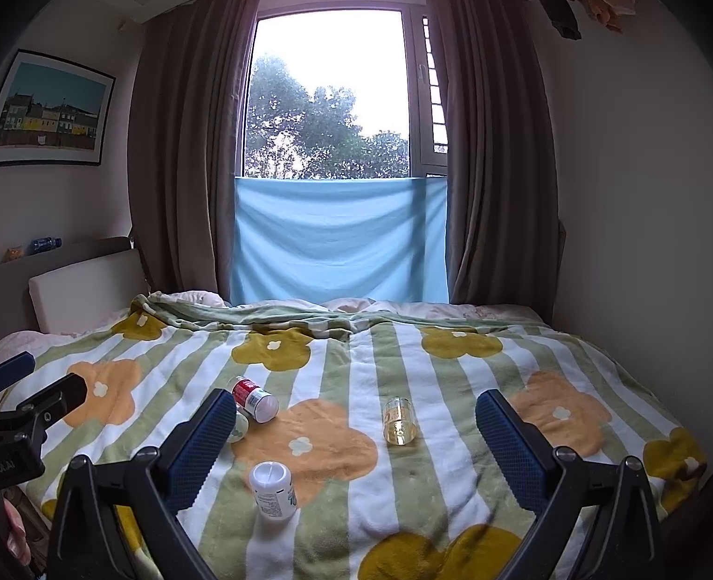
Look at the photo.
What is the range offset of the spot at (432, 219) behind the spot at (354, 520)?
Options: 58 centimetres | 32 centimetres | 104 centimetres | 18 centimetres
104 centimetres
The spot at (530, 316) vs the spot at (481, 531), which is nearer the lens?
Options: the spot at (481, 531) | the spot at (530, 316)
the spot at (481, 531)
Along the viewing direction, how far away is the spot at (410, 85)?
Options: 429 centimetres | 224 centimetres | 117 centimetres
117 centimetres
For this image, is the spot at (265, 439) less than 90 centimetres away from the camera?
Options: No | Yes
Yes
Distance of the spot at (289, 268) from the lens?
Options: 136 centimetres | 88 centimetres
136 centimetres
